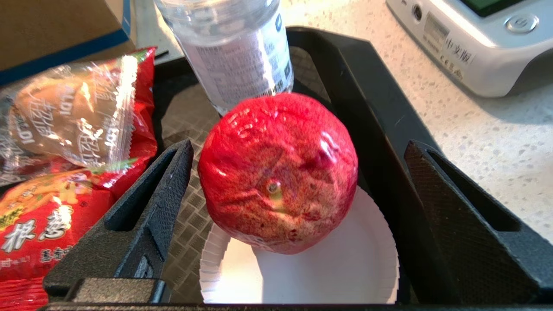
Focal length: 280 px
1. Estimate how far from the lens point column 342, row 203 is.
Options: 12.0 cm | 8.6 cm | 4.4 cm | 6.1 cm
12.0 cm
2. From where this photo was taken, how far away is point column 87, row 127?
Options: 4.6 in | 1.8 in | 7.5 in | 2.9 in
7.5 in
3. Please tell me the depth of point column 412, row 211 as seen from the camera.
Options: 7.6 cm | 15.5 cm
15.5 cm
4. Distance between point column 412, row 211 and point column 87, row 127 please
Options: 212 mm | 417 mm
212 mm
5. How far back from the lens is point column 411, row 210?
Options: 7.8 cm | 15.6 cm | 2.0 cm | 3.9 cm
15.6 cm
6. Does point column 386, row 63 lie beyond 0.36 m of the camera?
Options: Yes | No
No
